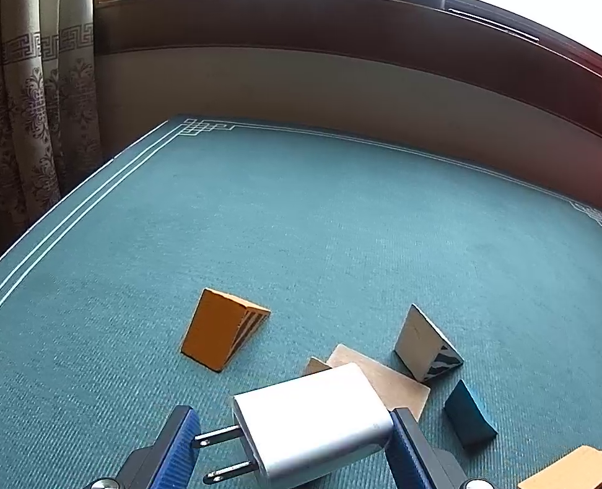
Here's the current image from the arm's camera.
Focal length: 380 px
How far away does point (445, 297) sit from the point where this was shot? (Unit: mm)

281

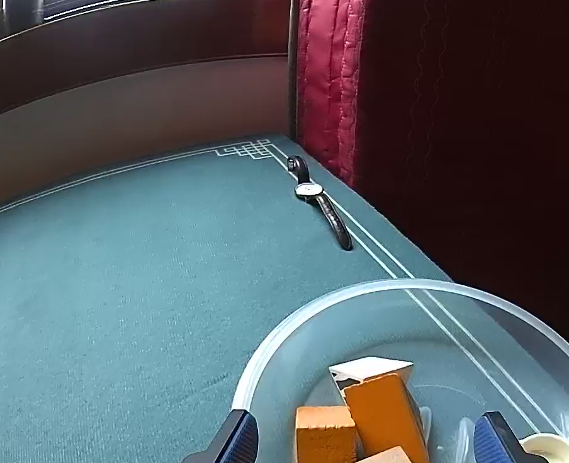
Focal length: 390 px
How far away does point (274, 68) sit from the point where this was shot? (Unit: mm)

603

